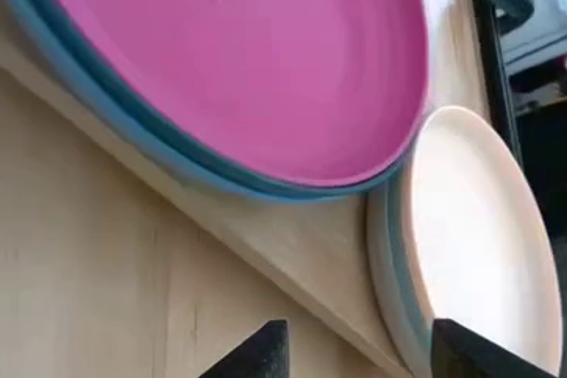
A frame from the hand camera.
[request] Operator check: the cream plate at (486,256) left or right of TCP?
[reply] right
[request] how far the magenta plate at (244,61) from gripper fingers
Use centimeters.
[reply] 12.5 centimetres
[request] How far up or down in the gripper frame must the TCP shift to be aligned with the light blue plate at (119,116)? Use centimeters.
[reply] 4.2 centimetres up
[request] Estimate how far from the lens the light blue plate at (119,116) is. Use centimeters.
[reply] 14.1 centimetres
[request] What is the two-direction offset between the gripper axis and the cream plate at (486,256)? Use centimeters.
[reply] 9.7 centimetres right, 6.3 centimetres down
